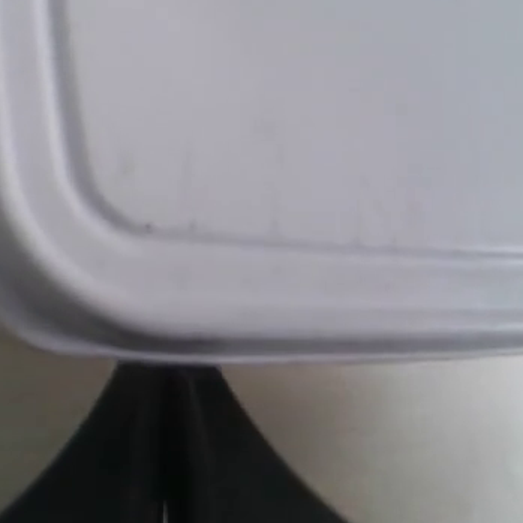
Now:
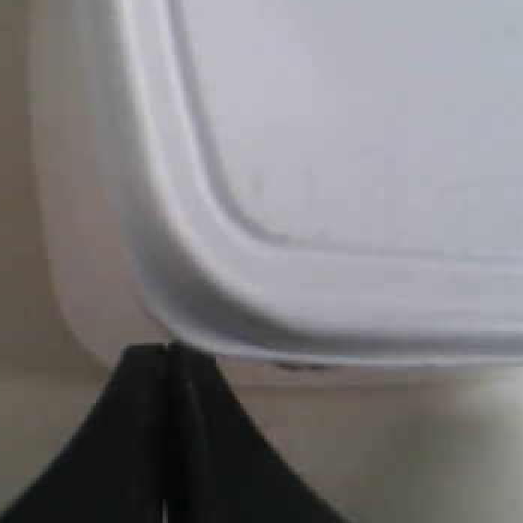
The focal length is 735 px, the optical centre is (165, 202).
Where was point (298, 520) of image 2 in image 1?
on the gripper
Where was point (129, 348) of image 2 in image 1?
on the gripper
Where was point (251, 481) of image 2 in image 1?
on the gripper
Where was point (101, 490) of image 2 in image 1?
on the gripper
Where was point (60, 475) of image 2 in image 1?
on the gripper
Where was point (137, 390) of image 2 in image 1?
on the gripper
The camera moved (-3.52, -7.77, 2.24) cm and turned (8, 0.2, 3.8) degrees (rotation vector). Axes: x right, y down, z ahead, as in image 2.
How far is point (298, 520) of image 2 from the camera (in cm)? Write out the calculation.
Same point in image 1: it moves with the camera, so can't triangulate
Depth by eye ≈ 7.1 cm
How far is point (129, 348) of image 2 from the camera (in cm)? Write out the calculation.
Same point in image 1: it moves with the camera, so can't triangulate
Depth by eye ≈ 11.2 cm
